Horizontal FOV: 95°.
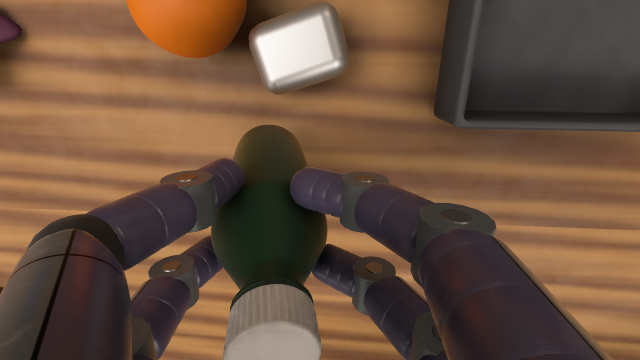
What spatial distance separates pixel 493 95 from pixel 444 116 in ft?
0.203

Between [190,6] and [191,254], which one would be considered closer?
[191,254]

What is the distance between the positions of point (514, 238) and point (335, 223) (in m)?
0.207

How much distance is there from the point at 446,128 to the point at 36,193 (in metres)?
0.480

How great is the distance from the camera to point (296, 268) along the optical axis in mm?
117

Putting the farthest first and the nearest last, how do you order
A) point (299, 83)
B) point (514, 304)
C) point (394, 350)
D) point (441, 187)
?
point (394, 350), point (441, 187), point (299, 83), point (514, 304)

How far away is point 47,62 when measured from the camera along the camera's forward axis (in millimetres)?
302

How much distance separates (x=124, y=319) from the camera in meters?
0.059

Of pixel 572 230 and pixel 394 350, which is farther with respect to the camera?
pixel 394 350

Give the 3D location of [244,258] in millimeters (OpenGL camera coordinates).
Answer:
(-30, -31, -118)

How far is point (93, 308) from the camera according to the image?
5.4cm

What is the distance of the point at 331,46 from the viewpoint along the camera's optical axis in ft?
0.777

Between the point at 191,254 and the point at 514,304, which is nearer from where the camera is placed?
the point at 514,304

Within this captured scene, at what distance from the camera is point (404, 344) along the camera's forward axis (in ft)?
0.348

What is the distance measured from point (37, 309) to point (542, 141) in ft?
1.240

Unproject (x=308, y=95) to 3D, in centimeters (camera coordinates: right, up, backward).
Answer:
(-1.2, 8.6, -29.9)

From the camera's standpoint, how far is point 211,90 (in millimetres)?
302

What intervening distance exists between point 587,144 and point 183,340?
555 millimetres

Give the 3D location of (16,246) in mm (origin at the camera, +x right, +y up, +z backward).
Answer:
(-396, -87, -384)

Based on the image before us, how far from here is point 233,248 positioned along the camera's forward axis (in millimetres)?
124

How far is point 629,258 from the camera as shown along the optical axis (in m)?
0.341

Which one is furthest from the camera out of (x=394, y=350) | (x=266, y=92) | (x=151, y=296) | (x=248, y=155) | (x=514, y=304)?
(x=394, y=350)

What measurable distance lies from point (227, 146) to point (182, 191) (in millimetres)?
224
